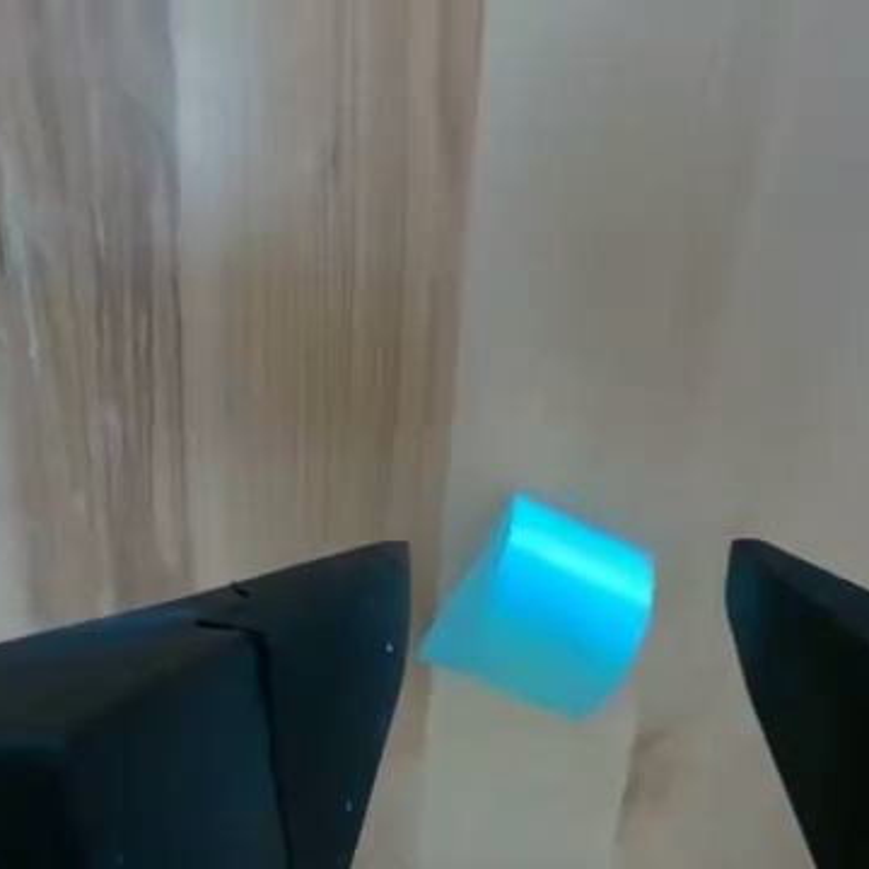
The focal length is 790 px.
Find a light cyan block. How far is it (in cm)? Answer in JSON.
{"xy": [541, 611], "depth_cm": 12.9}
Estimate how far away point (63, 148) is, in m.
0.12
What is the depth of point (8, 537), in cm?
13.6
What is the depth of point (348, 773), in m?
0.08
